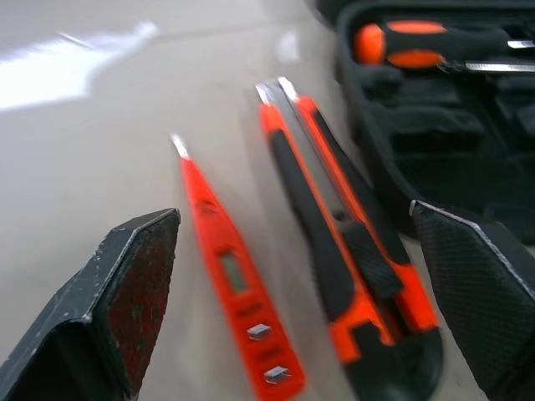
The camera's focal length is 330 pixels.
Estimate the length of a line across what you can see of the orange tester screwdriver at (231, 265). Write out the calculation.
Real span ≈ 1.6 cm
Edge pixels: (210, 275), (250, 258)
Apparent span = √((250 - 210)² + (275 - 258)²) = 43 px
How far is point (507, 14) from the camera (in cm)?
18.9
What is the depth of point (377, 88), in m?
0.165
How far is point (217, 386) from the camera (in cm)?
10.5
